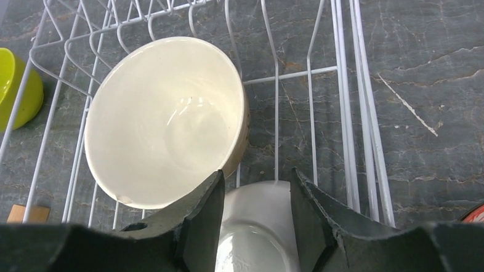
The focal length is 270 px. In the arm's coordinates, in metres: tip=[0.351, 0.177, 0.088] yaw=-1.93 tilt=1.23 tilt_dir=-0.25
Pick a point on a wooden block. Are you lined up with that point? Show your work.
Wooden block: at (39, 215)
Where the gripper would land if it went straight down: (287, 195)
Gap right in the image ≈ -0.283 m
Gap up in the image ≈ -0.010 m
Image right, in the arm's axes = (cos(yaw), sin(yaw)) = (cos(-1.93), sin(-1.93)) = (-0.352, -0.936)
Image up, in the arm's axes = (-sin(yaw), cos(yaw)) = (0.936, -0.352)
Move = gap right × image right + gap up × image up = -0.283 × (-0.352, -0.936) + (-0.010) × (0.936, -0.352) = (0.090, 0.268) m
Target = tip + move = (0.351, 0.177) + (0.090, 0.268) = (0.441, 0.445) m
Distance to move = √(0.090² + 0.268²) = 0.283 m
Lined up (within 0.02 m)? 0.283 ≥ 0.02, so no
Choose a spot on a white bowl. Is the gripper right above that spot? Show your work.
White bowl: at (165, 127)
Where the gripper would land if it went straight down: (287, 195)
Gap right in the image ≈ -0.093 m
Gap up in the image ≈ 0.056 m
Image right, in the arm's axes = (cos(yaw), sin(yaw)) = (cos(-1.93), sin(-1.93)) = (-0.352, -0.936)
Image up, in the arm's axes = (-sin(yaw), cos(yaw)) = (0.936, -0.352)
Move = gap right × image right + gap up × image up = -0.093 × (-0.352, -0.936) + 0.056 × (0.936, -0.352) = (0.085, 0.067) m
Target = tip + move = (0.351, 0.177) + (0.085, 0.067) = (0.436, 0.244) m
Distance to move = √(0.085² + 0.067²) = 0.108 m
Lined up (within 0.02 m)? 0.108 ≥ 0.02, so no
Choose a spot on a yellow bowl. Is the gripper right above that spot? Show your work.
Yellow bowl: at (35, 98)
Where the gripper would land if it went straight down: (287, 195)
Gap right in the image ≈ -0.325 m
Gap up in the image ≈ 0.137 m
Image right, in the arm's axes = (cos(yaw), sin(yaw)) = (cos(-1.93), sin(-1.93)) = (-0.352, -0.936)
Image up, in the arm's axes = (-sin(yaw), cos(yaw)) = (0.936, -0.352)
Move = gap right × image right + gap up × image up = -0.325 × (-0.352, -0.936) + 0.137 × (0.936, -0.352) = (0.243, 0.256) m
Target = tip + move = (0.351, 0.177) + (0.243, 0.256) = (0.594, 0.433) m
Distance to move = √(0.243² + 0.256²) = 0.353 m
Lined up (within 0.02 m)? 0.353 ≥ 0.02, so no
